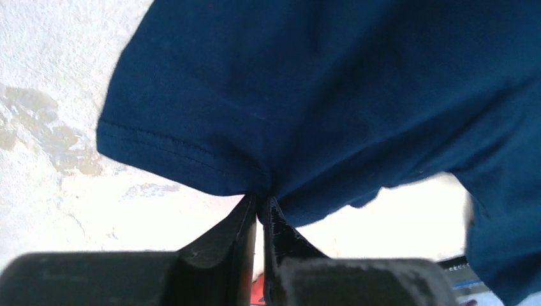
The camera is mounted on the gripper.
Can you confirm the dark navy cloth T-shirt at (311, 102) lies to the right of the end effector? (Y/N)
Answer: Y.
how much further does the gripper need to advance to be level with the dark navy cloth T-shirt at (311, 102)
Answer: ~0.8 inches.
